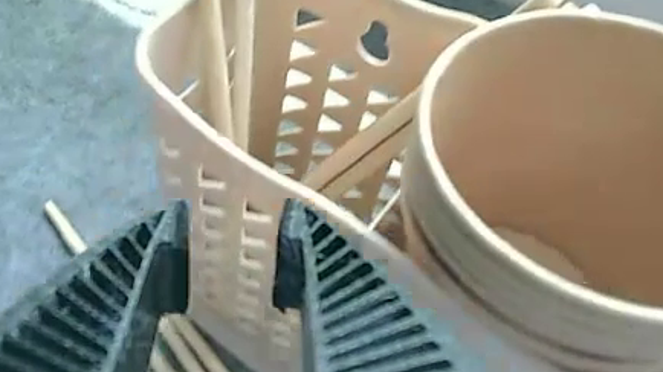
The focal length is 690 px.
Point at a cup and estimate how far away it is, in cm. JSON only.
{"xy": [584, 151], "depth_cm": 17.7}
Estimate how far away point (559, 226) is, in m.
0.198
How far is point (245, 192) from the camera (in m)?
0.175
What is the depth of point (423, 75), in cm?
20.8
